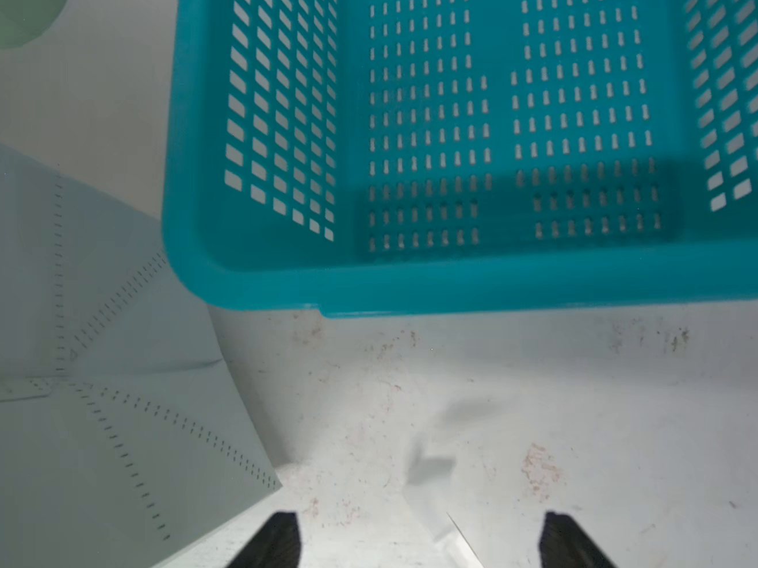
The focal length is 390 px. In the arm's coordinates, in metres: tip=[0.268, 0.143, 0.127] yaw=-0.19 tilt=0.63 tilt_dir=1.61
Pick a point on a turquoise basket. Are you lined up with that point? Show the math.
Turquoise basket: at (441, 139)
Spot straight below the gripper: (452, 446)
Offset right in the image: about -0.005 m
Offset up in the image: about 0.175 m
Image right, in the arm's axes = (cos(yaw), sin(yaw)) = (cos(-0.19), sin(-0.19)) = (0.982, -0.189)
Image up, in the arm's axes = (-sin(yaw), cos(yaw)) = (0.189, 0.982)
Move = offset right * image right + offset up * image up = -0.005 * (0.982, -0.189) + 0.175 * (0.189, 0.982) = (0.028, 0.173) m
Goal = tip + move = (0.268, 0.143) + (0.028, 0.173) = (0.296, 0.316) m
Length of the move = sqrt(0.028^2 + 0.173^2) = 0.175 m
Lined up (within 0.02 m)? 0.175 >= 0.02, so no
